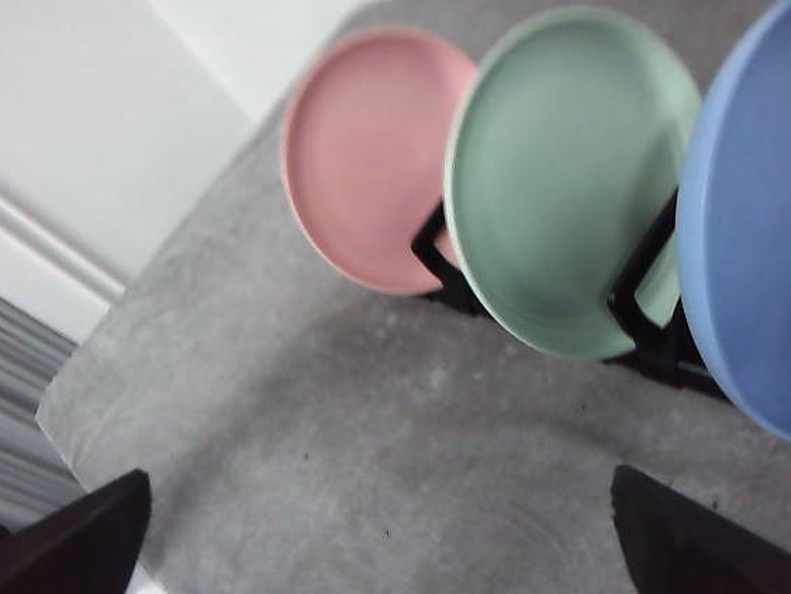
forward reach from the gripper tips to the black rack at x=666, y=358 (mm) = 238
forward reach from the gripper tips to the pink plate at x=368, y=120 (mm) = 423
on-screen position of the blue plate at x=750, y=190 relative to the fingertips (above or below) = above
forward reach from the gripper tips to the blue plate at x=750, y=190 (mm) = 174
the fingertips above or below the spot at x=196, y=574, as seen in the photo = above
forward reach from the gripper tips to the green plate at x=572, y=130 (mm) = 289
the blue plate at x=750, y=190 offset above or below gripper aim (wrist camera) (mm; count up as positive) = 31
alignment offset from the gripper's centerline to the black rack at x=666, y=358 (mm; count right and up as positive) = [166, -75]
